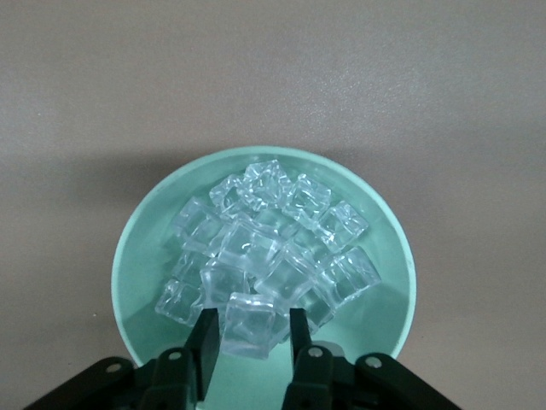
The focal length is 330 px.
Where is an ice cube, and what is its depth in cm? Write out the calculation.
Location: (249, 312)
Endpoints: (243, 355), (253, 294)
Apparent size = sqrt((253 - 243)^2 + (355 - 294)^2) = 62 px
Actual size ≈ 2.9 cm
Depth = focal length * actual size / apparent size = 330 * 2.9 / 62 = 15.4 cm
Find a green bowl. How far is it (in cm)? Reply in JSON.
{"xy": [372, 324], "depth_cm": 16.4}
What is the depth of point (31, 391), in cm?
21.9
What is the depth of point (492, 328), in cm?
20.6
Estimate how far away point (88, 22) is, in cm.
17.3
